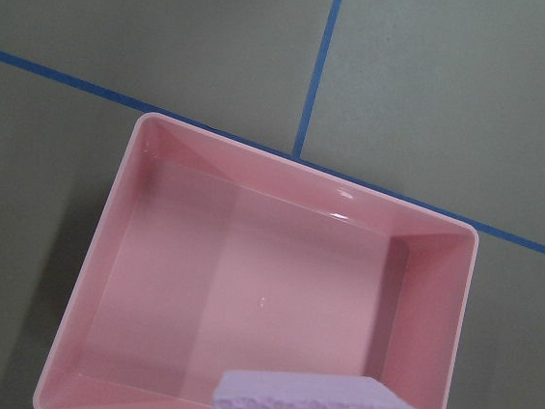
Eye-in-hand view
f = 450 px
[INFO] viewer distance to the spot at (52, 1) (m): 0.46
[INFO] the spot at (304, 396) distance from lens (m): 0.13
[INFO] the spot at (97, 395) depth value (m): 0.39
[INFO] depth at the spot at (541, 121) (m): 0.59
